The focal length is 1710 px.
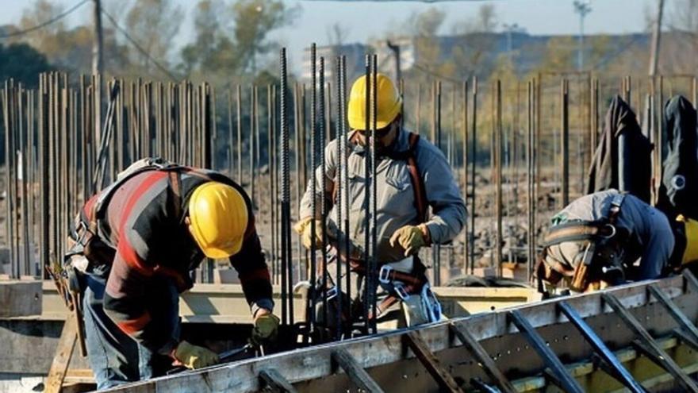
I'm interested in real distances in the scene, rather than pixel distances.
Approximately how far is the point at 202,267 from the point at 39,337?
3.60 metres

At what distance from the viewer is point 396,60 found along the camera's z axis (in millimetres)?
22062

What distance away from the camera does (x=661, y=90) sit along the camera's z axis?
47.2ft

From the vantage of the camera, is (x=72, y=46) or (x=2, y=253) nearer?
(x=2, y=253)

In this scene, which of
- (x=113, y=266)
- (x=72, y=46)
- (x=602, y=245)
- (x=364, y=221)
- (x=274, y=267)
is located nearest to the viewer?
(x=113, y=266)

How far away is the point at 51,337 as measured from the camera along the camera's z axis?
10289 mm

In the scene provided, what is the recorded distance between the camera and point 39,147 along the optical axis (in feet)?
41.6

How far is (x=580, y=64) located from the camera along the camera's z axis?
77.2m

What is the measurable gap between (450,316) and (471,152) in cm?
625

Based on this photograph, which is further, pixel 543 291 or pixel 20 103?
pixel 20 103

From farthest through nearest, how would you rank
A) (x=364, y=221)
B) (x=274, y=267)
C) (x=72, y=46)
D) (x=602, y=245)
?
(x=72, y=46), (x=274, y=267), (x=602, y=245), (x=364, y=221)

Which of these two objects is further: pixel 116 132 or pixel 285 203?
pixel 116 132

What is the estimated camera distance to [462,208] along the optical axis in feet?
28.5

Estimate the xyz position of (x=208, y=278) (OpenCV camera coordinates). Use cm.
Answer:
(-113, 66, 1368)

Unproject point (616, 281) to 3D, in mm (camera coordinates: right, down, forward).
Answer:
(1642, 521, 10461)

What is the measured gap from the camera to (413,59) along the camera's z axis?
74625 mm

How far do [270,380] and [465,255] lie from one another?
28.1ft

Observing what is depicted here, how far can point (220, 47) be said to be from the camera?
54.3 meters

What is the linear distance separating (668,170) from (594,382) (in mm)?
3641

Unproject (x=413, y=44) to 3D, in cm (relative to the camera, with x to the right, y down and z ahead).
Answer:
(289, -681, 7625)

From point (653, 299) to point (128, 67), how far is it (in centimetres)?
4333

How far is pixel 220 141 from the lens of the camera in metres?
30.5

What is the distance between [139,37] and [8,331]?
47.4 meters
